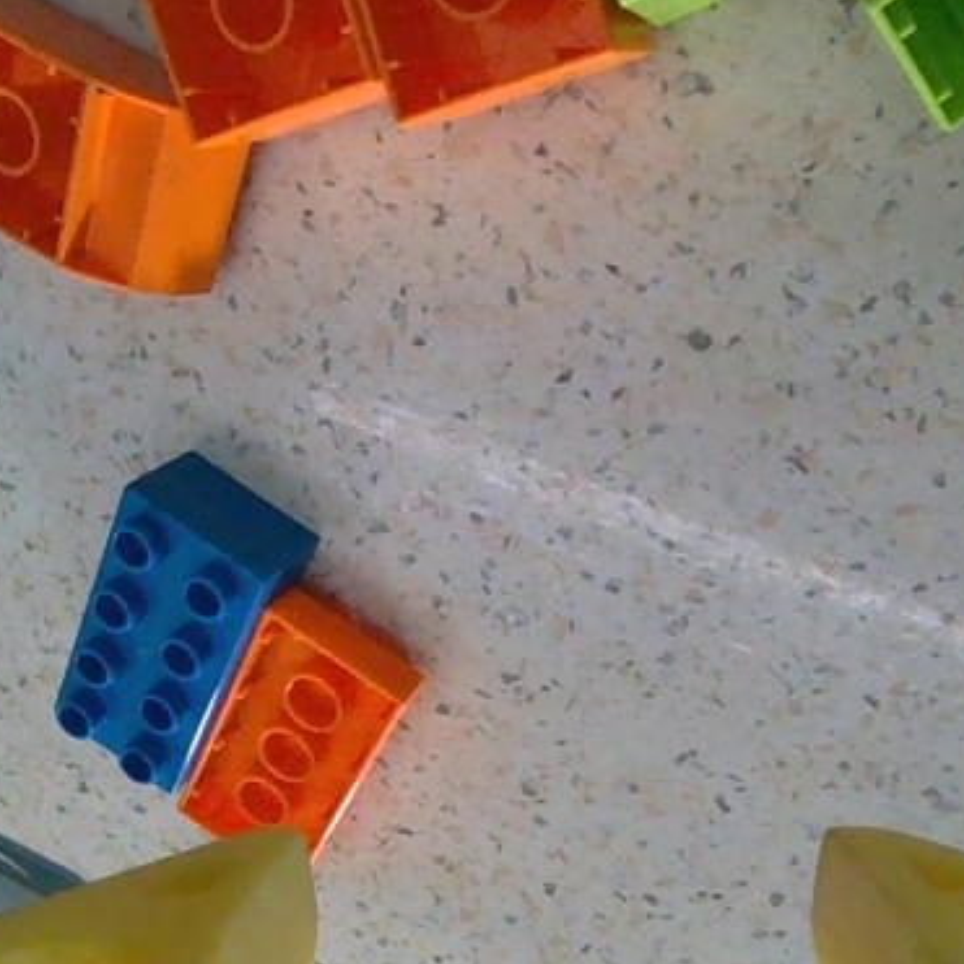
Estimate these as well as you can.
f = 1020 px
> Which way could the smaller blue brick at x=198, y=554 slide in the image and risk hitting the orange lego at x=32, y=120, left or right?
left
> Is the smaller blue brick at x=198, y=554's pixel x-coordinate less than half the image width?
yes
